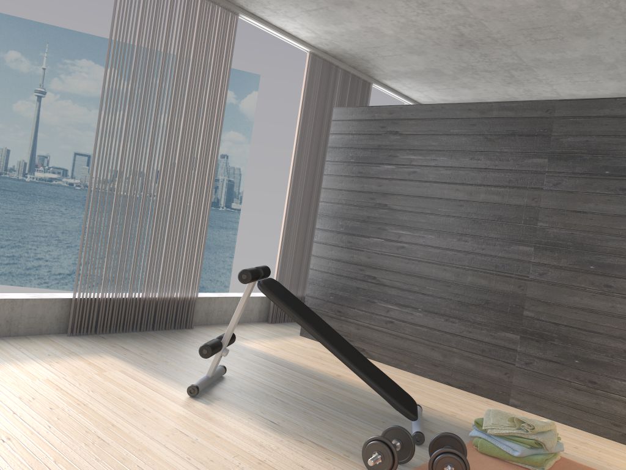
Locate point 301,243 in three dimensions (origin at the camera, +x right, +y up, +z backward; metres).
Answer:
(-0.12, -0.09, -5.61)

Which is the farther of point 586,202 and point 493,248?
point 493,248

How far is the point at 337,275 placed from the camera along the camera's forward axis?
15.9 ft

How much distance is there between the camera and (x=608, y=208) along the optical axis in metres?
3.47

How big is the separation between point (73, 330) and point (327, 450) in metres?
2.27

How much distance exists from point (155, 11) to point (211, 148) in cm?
114

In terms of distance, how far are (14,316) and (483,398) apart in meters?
3.29

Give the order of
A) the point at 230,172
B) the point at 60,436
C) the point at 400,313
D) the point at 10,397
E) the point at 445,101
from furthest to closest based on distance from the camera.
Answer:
the point at 230,172
the point at 445,101
the point at 400,313
the point at 10,397
the point at 60,436

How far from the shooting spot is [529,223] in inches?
149

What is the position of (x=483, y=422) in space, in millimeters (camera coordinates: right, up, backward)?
(906, -994, -2875)

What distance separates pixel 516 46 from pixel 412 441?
11.4 feet

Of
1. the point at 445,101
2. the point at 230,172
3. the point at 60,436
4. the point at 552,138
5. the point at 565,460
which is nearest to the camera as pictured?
the point at 60,436

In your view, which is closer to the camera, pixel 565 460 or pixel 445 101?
pixel 565 460

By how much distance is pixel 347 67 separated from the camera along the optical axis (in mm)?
5749

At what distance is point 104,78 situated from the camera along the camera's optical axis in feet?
12.5

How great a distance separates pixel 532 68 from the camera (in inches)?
198

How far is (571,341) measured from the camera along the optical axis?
11.6 ft

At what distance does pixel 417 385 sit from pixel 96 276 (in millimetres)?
2478

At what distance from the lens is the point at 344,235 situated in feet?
15.8

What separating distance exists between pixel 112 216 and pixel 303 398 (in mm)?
1961

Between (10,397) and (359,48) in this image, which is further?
(359,48)

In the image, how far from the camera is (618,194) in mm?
3439

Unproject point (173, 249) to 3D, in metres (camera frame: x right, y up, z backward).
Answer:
(-1.14, -0.12, -4.44)
